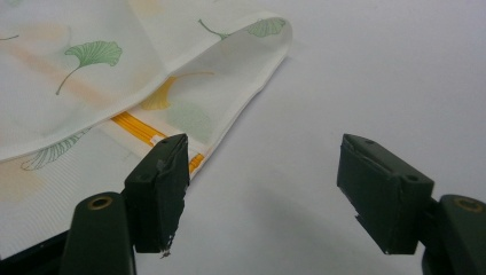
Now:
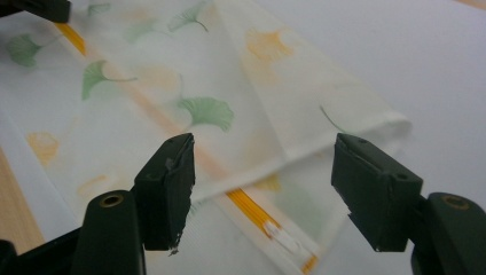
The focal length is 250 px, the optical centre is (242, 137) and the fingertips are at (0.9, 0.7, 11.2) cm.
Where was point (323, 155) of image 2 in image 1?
[211, 69]
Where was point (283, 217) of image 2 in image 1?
[172, 129]
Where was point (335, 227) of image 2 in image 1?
[223, 127]
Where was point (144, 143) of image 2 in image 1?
[25, 92]
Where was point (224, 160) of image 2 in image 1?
[109, 91]
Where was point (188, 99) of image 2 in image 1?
[76, 46]
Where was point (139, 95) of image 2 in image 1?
[20, 50]
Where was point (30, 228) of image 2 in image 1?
out of view
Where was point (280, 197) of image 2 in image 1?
[169, 114]
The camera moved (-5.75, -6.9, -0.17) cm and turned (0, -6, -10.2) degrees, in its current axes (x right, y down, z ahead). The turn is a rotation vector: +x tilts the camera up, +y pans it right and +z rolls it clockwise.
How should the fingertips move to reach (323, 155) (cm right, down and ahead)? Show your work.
In image 1: (211, 69)
Lens distortion: small
With the camera's turn undone = (211, 69) rotated by (0, 6, 10.2) degrees = (250, 67)
Parallax in y = 67 - 155 = -88 px
Pixels from centre = 67 - 137 = -70 px
Depth = (focal length * move down - pixels from centre * move ahead) / parallax = (250 * (-6.9) - (-70) * (-0.17)) / (-88) = (-1725 - 11.9) / (-88) = -1736.9 / (-88) = 19.7 cm
Right of the camera = (x - centre x) * depth / focal length = (323 - 242) * 19.7 / 250 = 6.4 cm
Down from the camera = (y - centre y) * depth / focal length = (155 - 137) * 19.7 / 250 = 1.4 cm
From the fingertips = (right, down, depth) - fingertips = (6.4, 1.4, 19.7) - (0.9, 0.7, 11.2) = (5.5, 0.7, 8.5) cm
Between the fingers? no
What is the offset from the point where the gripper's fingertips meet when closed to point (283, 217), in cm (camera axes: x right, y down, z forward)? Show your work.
In image 1: (172, 129)
Lens distortion: small
With the camera's turn undone = (172, 129) rotated by (0, 6, 10.2) degrees = (202, 119)
Parallax in y = 119 - 217 = -98 px
Pixels from centre = 119 - 137 = -18 px
Depth = (focal length * move down - pixels from centre * move ahead) / parallax = (250 * (-6.9) - (-18) * (-0.17)) / (-98) = (-1725 - 3.06) / (-98) = -1728.06 / (-98) = 17.6 cm
Right of the camera = (x - centre x) * depth / focal length = (283 - 242) * 17.6 / 250 = 2.9 cm
Down from the camera = (y - centre y) * depth / focal length = (217 - 137) * 17.6 / 250 = 5.6 cm
From the fingertips = (right, down, depth) - fingertips = (2.9, 5.6, 17.6) - (0.9, 0.7, 11.2) = (2.0, 4.9, 6.4) cm
Between the fingers? no
